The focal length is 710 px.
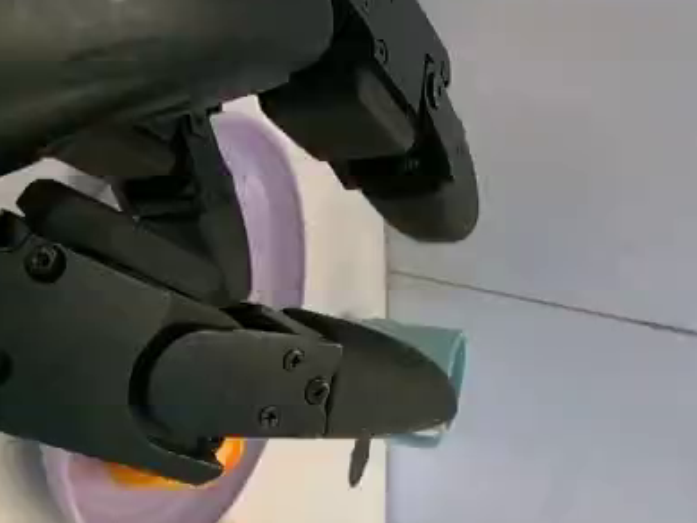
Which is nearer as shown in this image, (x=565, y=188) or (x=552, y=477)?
(x=565, y=188)

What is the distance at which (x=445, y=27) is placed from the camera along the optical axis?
0.520 metres

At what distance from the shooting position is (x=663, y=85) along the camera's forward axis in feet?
1.568

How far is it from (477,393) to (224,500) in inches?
15.24

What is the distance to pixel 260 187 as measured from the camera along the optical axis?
1.180ft

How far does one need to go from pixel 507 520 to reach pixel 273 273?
1.674 ft

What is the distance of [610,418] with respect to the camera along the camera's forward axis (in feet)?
2.102

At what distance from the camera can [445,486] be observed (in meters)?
0.784

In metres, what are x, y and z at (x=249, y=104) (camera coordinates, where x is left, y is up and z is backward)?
(0.051, 0.082, -0.365)

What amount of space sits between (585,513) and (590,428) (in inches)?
4.47

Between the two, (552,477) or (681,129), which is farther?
(552,477)

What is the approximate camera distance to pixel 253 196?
36.1cm

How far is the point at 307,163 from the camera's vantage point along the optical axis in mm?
455

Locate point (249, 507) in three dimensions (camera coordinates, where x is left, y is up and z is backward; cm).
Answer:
(6.2, -15.6, -45.1)

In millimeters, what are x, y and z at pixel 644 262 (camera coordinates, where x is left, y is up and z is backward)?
(-230, 0, -552)

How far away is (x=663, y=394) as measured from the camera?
23.77 inches

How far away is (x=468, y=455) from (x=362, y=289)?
251mm

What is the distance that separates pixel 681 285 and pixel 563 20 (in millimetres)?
225

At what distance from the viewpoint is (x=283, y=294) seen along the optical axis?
40.0 cm

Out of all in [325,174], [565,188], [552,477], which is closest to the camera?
[325,174]

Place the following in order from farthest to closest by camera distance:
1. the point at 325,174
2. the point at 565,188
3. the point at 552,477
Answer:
the point at 552,477
the point at 565,188
the point at 325,174

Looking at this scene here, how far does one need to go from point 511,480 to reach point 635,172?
36.7 centimetres
